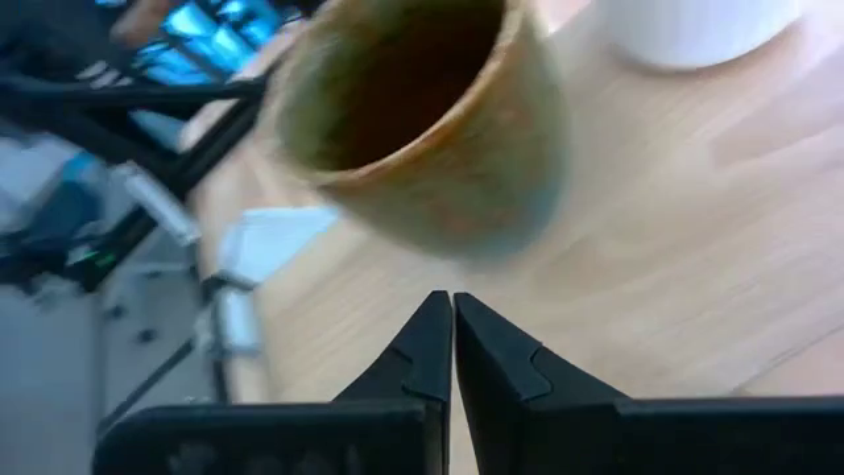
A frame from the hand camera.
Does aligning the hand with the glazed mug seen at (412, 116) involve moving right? no
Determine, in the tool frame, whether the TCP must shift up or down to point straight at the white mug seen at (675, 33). up
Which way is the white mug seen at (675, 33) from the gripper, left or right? right
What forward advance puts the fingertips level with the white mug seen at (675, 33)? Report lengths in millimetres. 123 mm
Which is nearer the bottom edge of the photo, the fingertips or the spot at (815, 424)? the spot at (815, 424)
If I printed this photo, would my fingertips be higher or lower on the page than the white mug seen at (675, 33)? lower
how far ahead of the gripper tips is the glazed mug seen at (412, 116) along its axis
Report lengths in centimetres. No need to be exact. 12 cm
